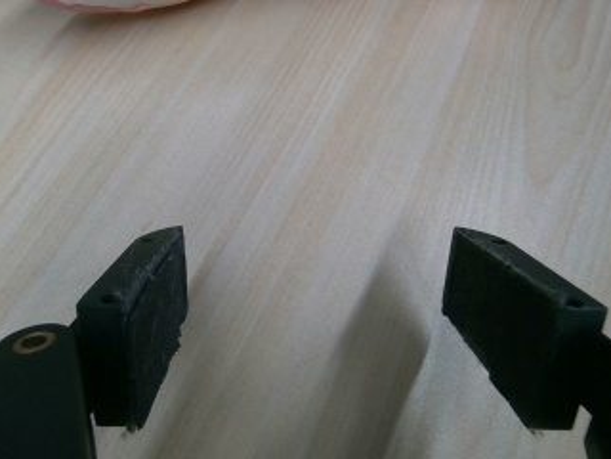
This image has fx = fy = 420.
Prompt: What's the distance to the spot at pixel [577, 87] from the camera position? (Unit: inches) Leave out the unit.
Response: 6.0

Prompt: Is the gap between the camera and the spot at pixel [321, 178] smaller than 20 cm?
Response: Yes

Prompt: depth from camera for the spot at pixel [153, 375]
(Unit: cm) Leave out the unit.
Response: 7.2

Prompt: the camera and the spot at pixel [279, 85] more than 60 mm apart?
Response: Yes

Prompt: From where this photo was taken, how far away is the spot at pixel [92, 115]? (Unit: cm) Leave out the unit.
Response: 12.4

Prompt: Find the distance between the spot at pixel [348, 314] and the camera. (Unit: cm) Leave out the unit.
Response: 11.3

